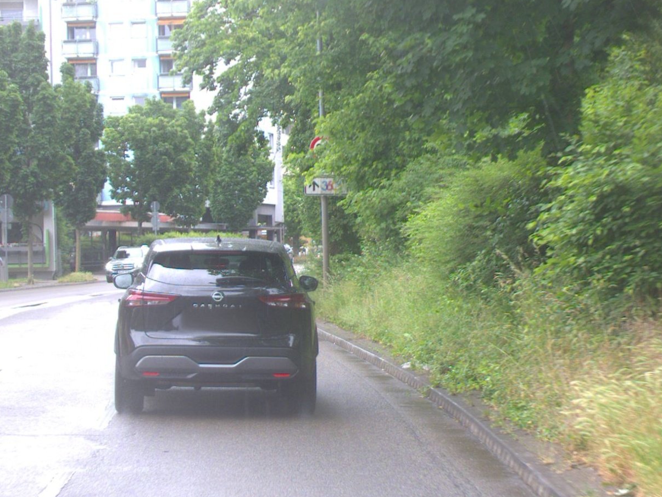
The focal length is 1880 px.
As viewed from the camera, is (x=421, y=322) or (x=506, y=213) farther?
(x=421, y=322)

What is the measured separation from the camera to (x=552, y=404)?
14509 mm

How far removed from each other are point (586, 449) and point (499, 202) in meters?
8.99

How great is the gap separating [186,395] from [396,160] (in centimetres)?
1996

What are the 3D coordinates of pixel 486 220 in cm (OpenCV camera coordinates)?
(176, -32, 2133)

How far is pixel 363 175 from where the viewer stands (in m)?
39.0

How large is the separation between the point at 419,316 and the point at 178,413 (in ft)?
28.1

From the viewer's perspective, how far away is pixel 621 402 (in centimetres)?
1096

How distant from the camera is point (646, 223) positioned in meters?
14.3

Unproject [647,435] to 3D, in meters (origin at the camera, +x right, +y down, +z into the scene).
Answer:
(1.72, 1.01, 10.23)

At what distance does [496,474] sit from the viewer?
495 inches

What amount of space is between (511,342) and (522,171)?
391 centimetres

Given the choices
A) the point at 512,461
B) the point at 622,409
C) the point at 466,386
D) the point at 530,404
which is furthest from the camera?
the point at 466,386

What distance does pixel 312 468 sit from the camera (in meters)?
13.1

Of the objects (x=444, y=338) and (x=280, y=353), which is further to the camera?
(x=444, y=338)

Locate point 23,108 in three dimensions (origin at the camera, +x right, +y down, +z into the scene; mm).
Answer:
(-11478, -5177, 70282)

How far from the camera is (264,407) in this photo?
15.9 m

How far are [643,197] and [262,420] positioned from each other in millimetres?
3840

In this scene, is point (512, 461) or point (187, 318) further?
point (187, 318)

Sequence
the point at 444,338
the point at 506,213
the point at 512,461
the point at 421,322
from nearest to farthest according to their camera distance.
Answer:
the point at 512,461 → the point at 506,213 → the point at 444,338 → the point at 421,322

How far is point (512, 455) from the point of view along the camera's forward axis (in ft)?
45.5

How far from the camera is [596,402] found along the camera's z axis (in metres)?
11.3

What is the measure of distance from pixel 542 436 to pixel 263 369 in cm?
294
